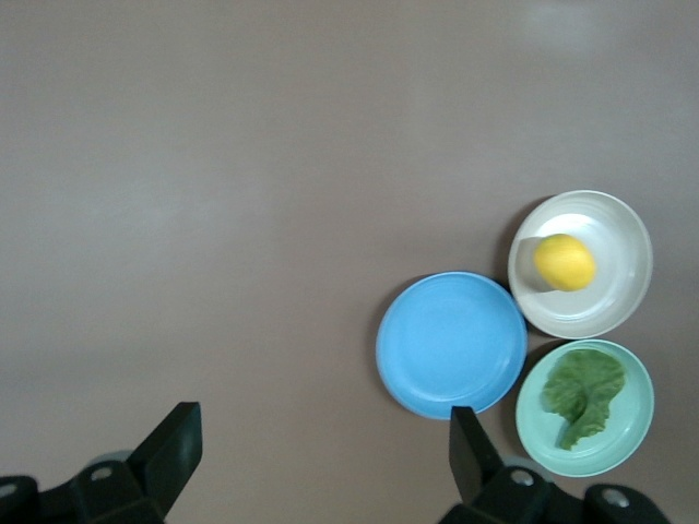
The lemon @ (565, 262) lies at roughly 50.4 cm from the camera.
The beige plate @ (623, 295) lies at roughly 56.0 cm from the camera.
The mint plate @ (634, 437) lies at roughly 58.0 cm from the camera.
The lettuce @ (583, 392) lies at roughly 57.5 cm from the camera.
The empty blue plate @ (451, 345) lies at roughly 56.2 cm from the camera.
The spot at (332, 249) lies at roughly 54.9 cm from the camera.
